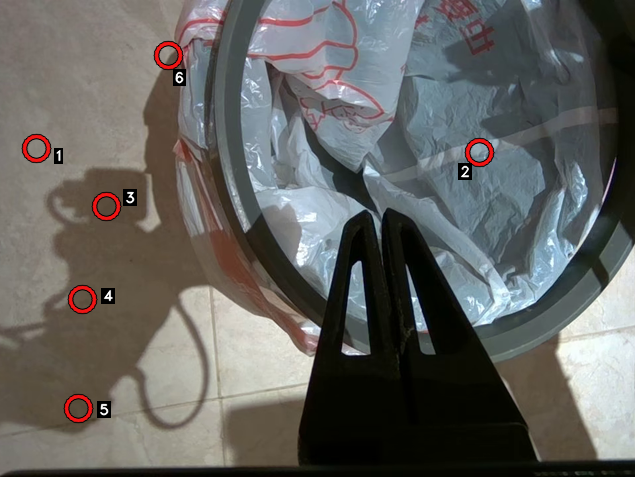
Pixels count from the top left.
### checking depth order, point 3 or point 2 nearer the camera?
Point 2.

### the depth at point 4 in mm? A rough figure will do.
461 mm.

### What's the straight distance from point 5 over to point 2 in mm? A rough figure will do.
468 mm.

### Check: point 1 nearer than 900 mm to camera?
Yep.

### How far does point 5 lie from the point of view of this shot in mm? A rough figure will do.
463 mm.

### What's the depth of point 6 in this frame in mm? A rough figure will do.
476 mm.

